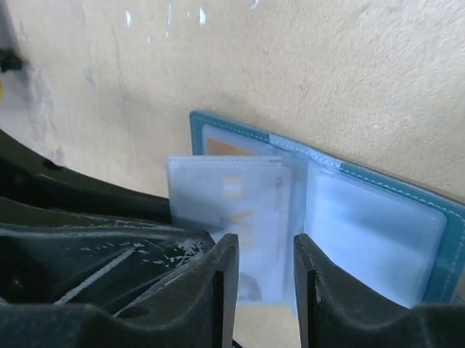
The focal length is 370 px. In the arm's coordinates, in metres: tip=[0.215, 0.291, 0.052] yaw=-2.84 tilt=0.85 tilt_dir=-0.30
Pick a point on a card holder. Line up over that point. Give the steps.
Card holder: at (400, 236)
Going straight down, the gripper lands at: (318, 211)
Gap right in the image ≈ 0.039 m
Gap up in the image ≈ 0.001 m
Image right, in the arm's axes = (cos(yaw), sin(yaw)) = (cos(-2.84), sin(-2.84)) = (-0.955, -0.297)
Image up, in the arm's axes = (-sin(yaw), cos(yaw)) = (0.297, -0.955)
Move = gap right · image right + gap up · image up = 0.039 · (-0.955, -0.297) + 0.001 · (0.297, -0.955) = (-0.037, -0.013) m
New position = tip + move = (0.215, 0.291) + (-0.037, -0.013) = (0.178, 0.278) m
Length of the move = √((-0.037)² + (-0.013)²) = 0.039 m
Lined up before the move (within 0.02 m)? 0.039 ≥ 0.02, so no
